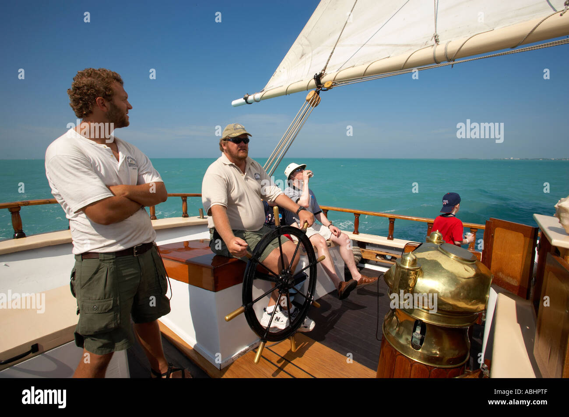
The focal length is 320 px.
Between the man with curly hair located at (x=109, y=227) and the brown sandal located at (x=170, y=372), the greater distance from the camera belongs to the brown sandal.
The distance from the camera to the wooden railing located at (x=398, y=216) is four hundred ten centimetres.
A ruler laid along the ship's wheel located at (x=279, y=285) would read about eighty-three centimetres.
